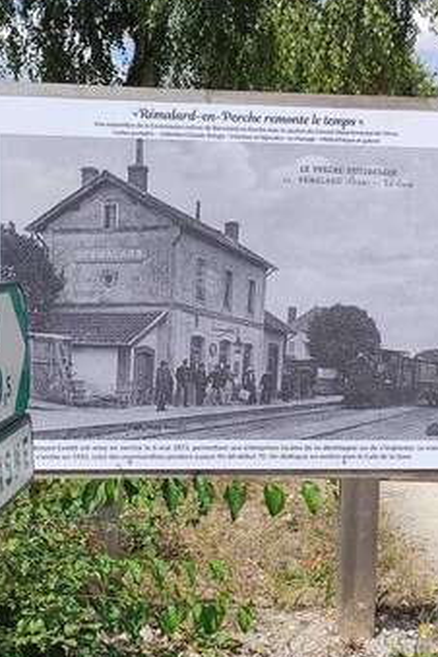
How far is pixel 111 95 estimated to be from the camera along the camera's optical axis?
8.21 ft

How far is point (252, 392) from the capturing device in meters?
2.67

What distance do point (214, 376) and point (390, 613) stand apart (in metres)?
2.25

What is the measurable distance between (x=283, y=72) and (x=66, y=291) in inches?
291

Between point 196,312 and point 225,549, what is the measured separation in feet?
8.80

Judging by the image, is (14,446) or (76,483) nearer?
(14,446)

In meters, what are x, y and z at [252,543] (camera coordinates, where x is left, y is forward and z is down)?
(-0.17, 5.19, 1.05)

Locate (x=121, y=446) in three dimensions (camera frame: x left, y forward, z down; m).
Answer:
(0.24, 2.65, 0.29)

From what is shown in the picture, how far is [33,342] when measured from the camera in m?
2.61

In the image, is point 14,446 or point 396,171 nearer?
point 14,446

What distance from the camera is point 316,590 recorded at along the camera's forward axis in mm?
4686

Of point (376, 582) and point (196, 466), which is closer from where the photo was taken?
point (196, 466)

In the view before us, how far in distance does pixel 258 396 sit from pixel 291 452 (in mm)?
168

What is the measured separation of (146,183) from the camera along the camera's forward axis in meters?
2.55

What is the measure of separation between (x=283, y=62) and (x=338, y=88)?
1.74ft

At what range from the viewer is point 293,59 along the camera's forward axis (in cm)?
923

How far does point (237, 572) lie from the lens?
481cm

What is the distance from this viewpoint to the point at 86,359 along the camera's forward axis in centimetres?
261

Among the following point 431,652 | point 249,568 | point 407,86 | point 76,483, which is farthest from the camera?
point 407,86

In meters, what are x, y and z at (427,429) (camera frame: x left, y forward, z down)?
(-0.54, 2.75, 0.26)

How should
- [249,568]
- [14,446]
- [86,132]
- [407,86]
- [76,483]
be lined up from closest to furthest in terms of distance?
1. [14,446]
2. [86,132]
3. [76,483]
4. [249,568]
5. [407,86]

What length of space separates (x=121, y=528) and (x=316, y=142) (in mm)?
1658

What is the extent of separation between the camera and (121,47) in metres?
12.0
